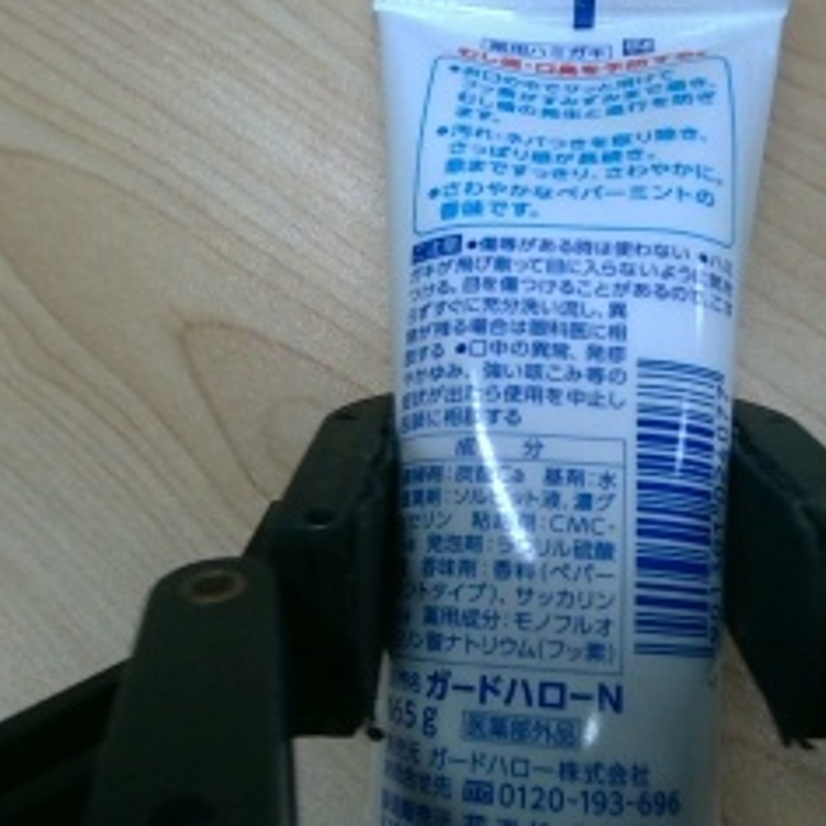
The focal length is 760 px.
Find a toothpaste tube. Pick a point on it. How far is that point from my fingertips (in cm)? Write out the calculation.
Where the fingertips would meet: pixel (545, 449), depth ~ 11.2 cm
Toothpaste tube: pixel (575, 96), depth ~ 9.1 cm
Forward = object depth - fingertip depth = 9.1 - 11.2 = -2.1 cm
Right of the fingertips ~ 0.2 cm
Down from the fingertips ~ -4.4 cm
Distance = sqrt(forward**2 + right**2 + down**2) = sqrt((-2.1)**2 + 0.2**2 + (-4.4)**2) = 4.9 cm
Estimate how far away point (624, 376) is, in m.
0.080
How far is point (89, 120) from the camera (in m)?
0.126
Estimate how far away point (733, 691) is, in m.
0.107
